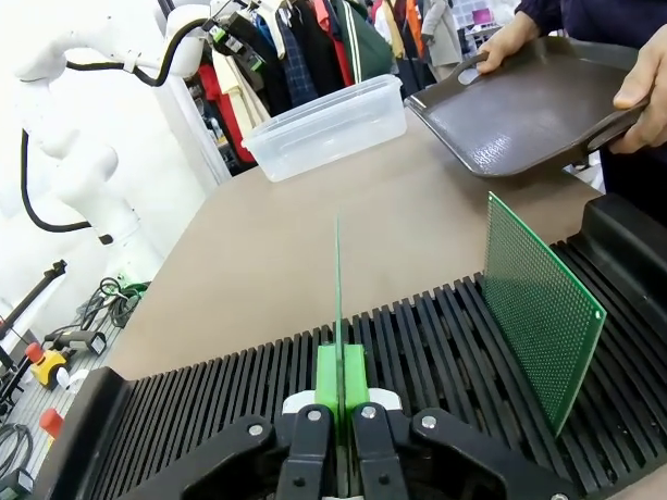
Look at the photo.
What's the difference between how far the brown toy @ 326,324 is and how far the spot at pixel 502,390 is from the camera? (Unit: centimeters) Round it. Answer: There isn't a brown toy in this view.
Find a dark brown tray. Give the pixel, then the depth in centimeters. Answer: 530,103, 41 cm
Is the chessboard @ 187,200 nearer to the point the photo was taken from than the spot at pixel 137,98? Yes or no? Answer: No chessboard in view, so I can't say.
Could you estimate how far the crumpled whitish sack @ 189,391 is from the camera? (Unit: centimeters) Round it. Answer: I can't tell, because I don't see any crumpled whitish sack.
